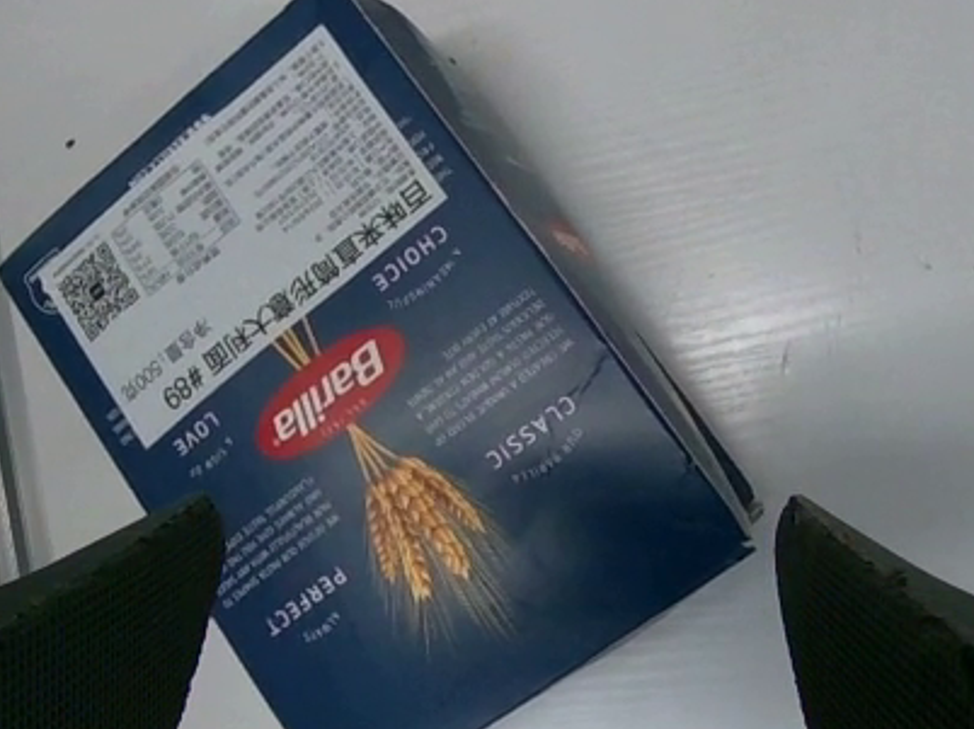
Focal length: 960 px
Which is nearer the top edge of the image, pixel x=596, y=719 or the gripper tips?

The gripper tips are nearer the top of the image than pixel x=596, y=719.

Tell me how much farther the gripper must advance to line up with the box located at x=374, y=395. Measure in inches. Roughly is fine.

3 inches more.

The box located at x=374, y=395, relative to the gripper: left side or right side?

Left!

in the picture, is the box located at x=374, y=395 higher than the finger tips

Yes.

